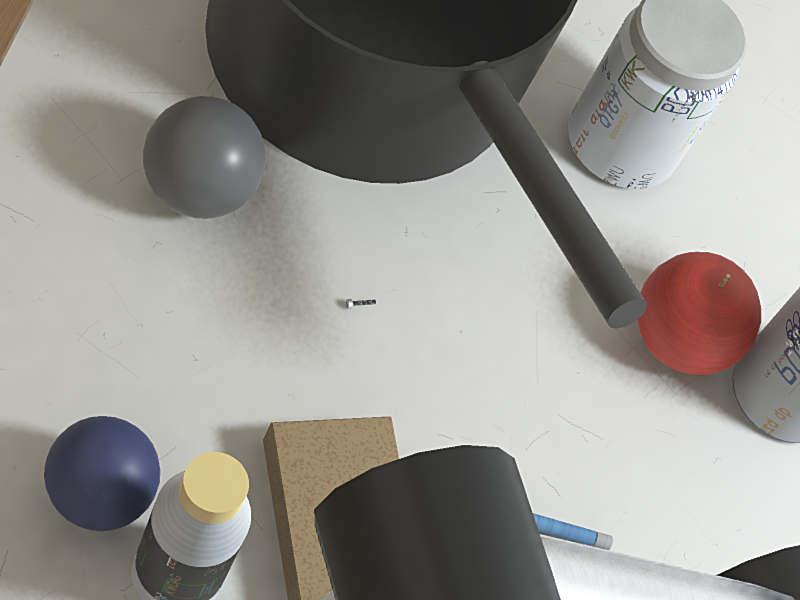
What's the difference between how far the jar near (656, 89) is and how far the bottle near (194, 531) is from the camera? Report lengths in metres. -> 0.196
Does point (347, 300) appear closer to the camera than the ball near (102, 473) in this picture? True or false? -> False
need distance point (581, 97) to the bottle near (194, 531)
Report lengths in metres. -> 0.406
